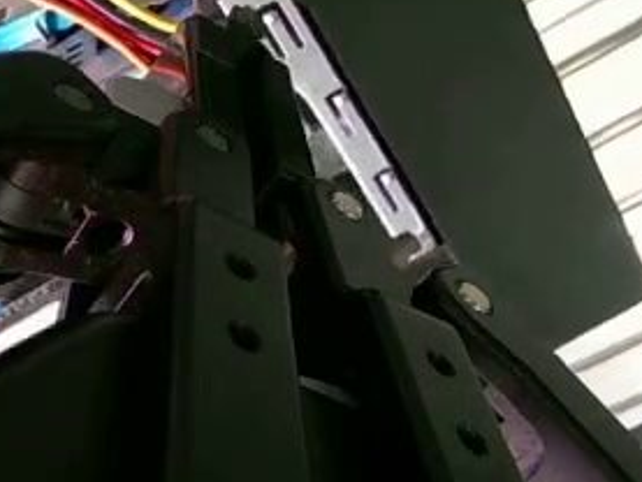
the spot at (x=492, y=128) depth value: 193 millimetres
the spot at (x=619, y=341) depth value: 485 millimetres
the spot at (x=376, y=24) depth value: 174 millimetres
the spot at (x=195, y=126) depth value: 121 millimetres
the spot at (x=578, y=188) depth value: 206 millimetres
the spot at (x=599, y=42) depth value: 393 millimetres
